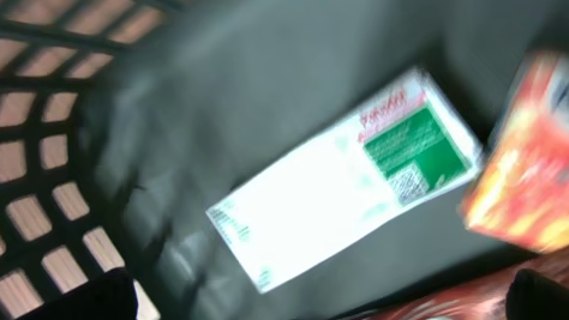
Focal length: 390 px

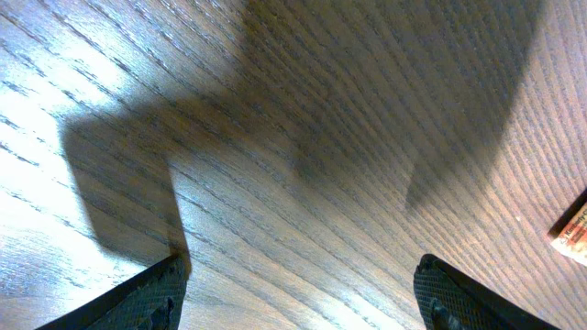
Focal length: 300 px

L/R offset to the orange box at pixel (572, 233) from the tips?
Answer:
That's 13.0 cm to the right.
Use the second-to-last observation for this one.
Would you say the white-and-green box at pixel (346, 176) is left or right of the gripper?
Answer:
The white-and-green box at pixel (346, 176)? right.
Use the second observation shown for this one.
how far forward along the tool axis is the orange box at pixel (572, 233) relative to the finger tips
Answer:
Approx. 3.9 cm.
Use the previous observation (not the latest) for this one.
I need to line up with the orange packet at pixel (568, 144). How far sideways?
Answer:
Close to 9.7 cm to the right.
